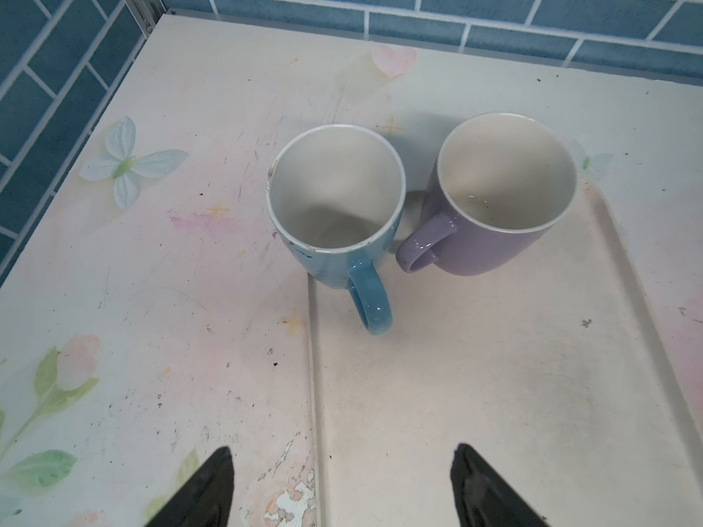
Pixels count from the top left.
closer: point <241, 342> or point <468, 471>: Point <468, 471>
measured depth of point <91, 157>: 33.1 cm
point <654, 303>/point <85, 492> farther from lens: Point <654, 303>
